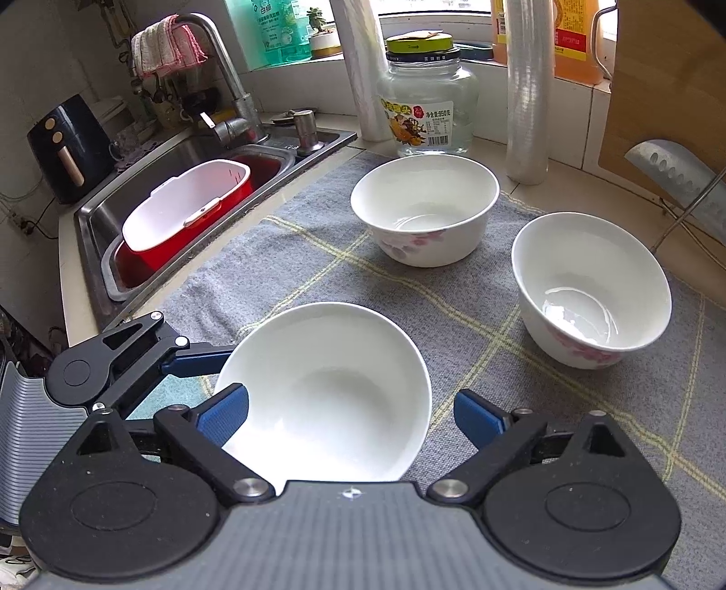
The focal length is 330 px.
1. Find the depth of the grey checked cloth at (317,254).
290 mm
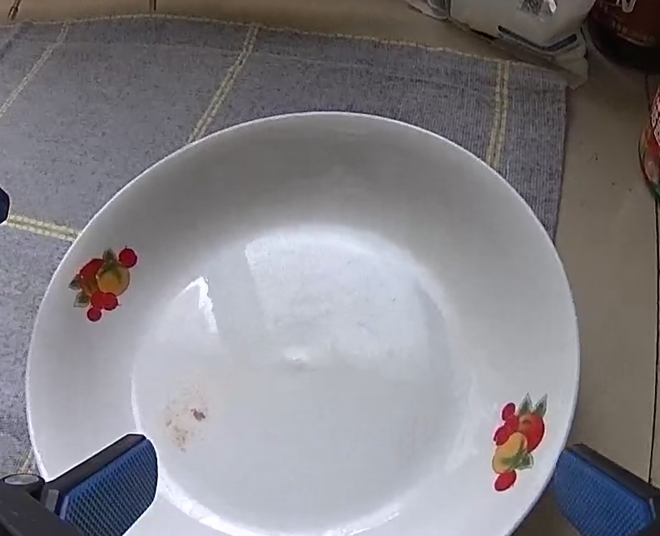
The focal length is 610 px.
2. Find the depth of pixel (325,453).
180 mm
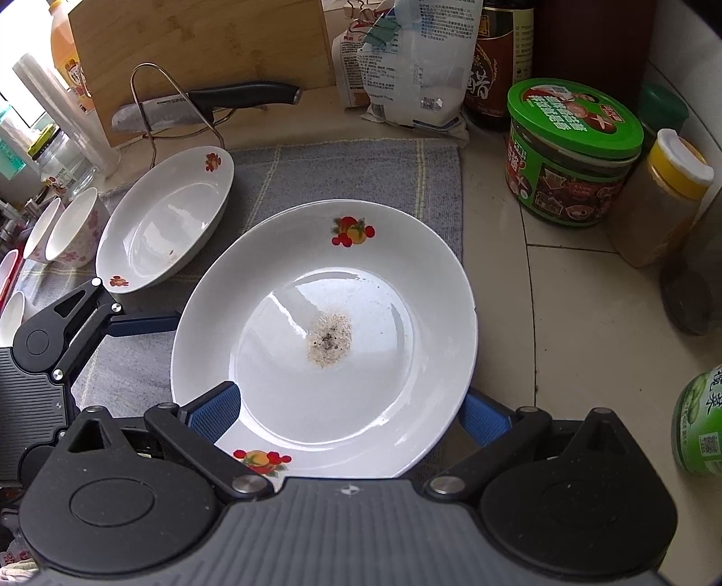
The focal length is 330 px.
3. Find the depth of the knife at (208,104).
282 mm
